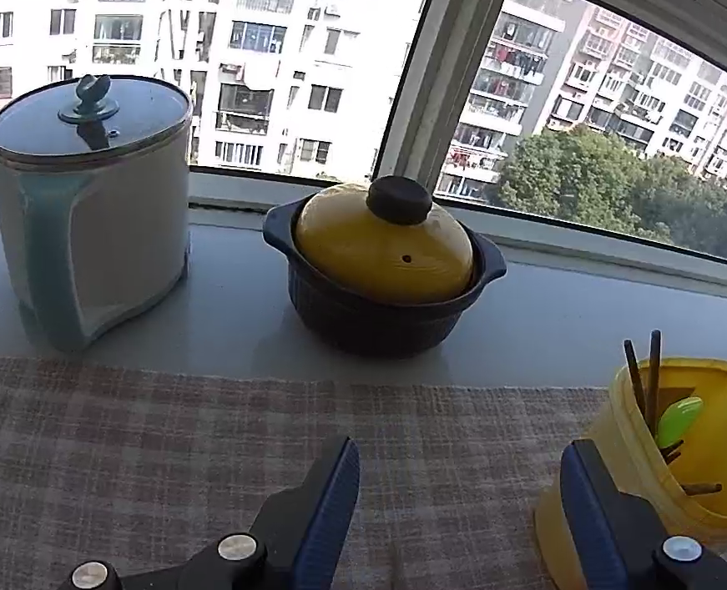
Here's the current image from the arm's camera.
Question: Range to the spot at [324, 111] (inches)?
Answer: 20

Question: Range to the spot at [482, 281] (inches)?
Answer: 16

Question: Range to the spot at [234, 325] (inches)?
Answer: 16

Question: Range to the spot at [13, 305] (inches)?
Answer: 15

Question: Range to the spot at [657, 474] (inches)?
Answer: 8

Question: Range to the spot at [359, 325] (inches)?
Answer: 15

